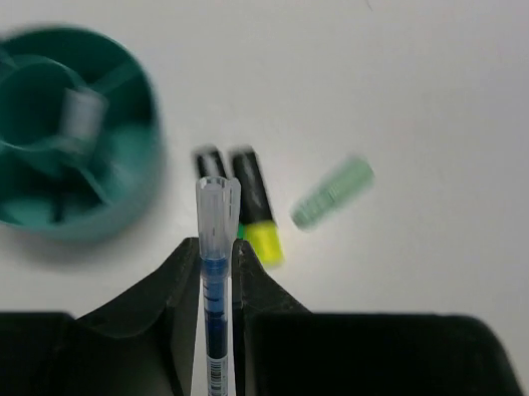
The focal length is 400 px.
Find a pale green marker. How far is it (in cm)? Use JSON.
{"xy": [355, 174], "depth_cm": 37.0}
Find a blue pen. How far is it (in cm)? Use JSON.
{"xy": [215, 217], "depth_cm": 13.5}
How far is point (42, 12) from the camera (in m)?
0.390
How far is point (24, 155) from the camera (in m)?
0.242
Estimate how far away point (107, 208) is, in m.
0.257
